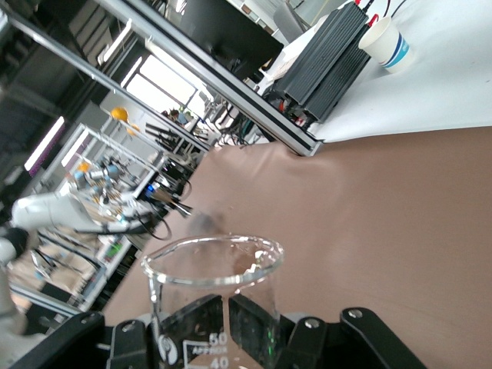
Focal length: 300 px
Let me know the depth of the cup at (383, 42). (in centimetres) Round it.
53 cm.

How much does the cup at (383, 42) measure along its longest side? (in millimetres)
Looks like 101 mm.

